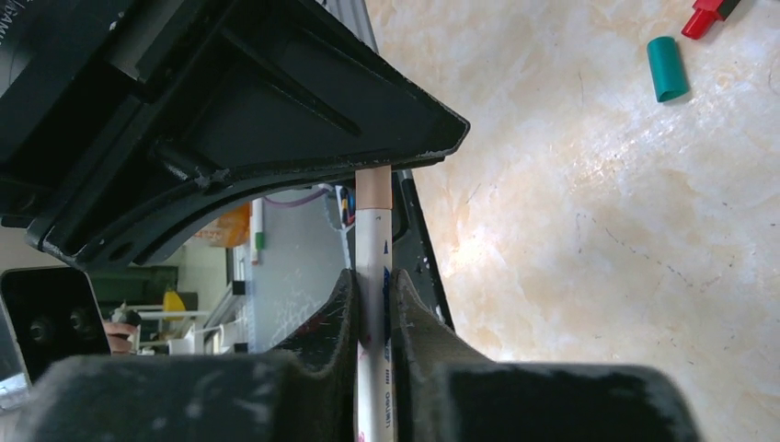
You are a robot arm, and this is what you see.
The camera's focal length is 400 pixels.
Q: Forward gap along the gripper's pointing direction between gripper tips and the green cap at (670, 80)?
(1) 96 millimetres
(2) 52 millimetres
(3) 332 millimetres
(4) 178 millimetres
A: (1)
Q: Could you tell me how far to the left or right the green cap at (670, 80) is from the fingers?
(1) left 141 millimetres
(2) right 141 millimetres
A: (2)
